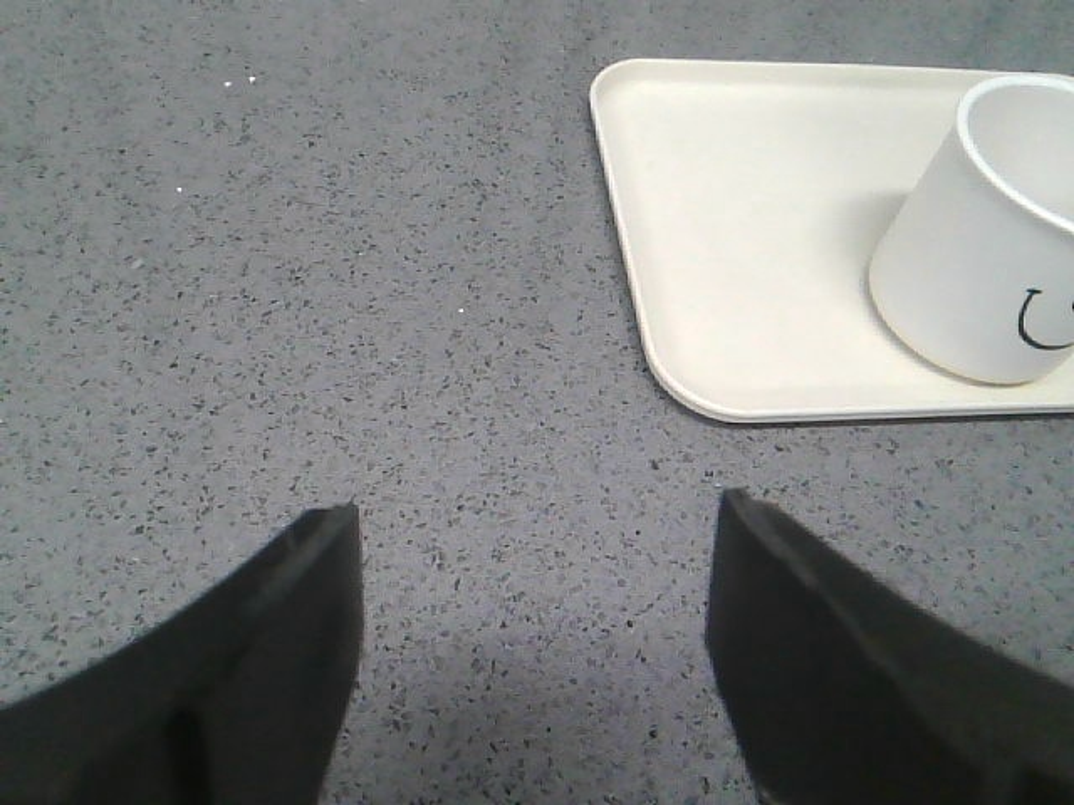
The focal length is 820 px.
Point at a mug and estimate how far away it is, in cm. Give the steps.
Location: (970, 269)
Opposite edges: (970, 89), (970, 378)
Size in the image = 378 - 89 = 289 px
Actual size ~ 11.1 cm
Distance from the camera = focal length * actual size / size in the image = 820 * 11.1 / 289 = 31.5 cm
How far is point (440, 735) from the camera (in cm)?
24.1
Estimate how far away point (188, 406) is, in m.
0.295
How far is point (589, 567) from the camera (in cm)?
27.6
